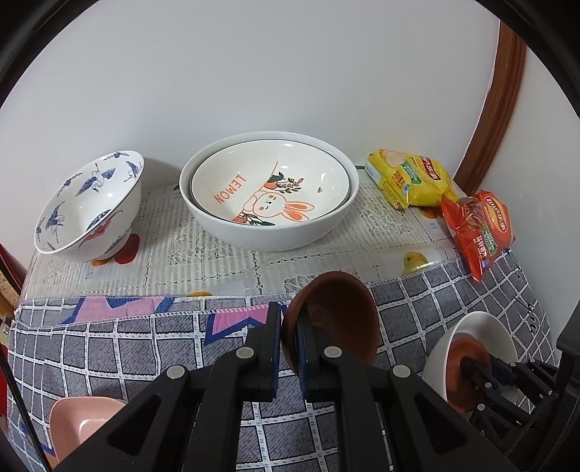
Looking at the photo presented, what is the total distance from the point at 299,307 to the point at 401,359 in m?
0.143

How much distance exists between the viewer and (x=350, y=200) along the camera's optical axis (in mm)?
197

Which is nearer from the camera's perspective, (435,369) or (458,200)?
(435,369)

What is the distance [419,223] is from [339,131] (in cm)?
19.4

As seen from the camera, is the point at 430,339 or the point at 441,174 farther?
the point at 441,174

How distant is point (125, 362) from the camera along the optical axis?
0.145 meters

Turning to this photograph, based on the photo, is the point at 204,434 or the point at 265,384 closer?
the point at 204,434

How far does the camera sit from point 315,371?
2.83 inches

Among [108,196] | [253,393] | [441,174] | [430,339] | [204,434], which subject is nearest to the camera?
[204,434]

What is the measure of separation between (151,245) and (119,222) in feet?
0.196

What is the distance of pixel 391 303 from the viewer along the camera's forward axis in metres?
0.207

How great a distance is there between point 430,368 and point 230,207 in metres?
0.270

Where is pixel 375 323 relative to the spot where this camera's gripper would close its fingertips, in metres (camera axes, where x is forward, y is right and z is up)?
(0.003, 0.058, -0.011)

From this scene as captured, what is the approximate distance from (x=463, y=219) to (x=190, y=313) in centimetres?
34.7

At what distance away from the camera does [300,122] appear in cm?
29.7

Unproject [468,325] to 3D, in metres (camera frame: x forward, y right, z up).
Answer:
(0.147, 0.168, -0.066)

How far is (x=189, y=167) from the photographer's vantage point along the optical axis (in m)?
0.231

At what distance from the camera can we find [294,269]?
0.223 metres

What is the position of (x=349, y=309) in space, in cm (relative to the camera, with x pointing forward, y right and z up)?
(14.0, 4.1, -3.7)

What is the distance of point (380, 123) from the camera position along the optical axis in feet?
1.047

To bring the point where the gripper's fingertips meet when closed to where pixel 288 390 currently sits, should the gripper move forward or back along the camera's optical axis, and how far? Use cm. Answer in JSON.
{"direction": "forward", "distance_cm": 2.7}

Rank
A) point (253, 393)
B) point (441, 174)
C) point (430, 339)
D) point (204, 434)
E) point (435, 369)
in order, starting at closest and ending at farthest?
point (204, 434) < point (253, 393) < point (435, 369) < point (430, 339) < point (441, 174)

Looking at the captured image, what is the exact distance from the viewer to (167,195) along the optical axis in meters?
0.295

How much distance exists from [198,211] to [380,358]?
0.208 m

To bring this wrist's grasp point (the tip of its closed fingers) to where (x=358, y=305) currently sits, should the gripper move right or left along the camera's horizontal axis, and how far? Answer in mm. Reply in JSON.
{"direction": "right", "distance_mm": 47}

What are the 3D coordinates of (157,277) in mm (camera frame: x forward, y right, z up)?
(213, -140, -27)

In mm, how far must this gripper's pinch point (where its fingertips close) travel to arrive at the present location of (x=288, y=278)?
85
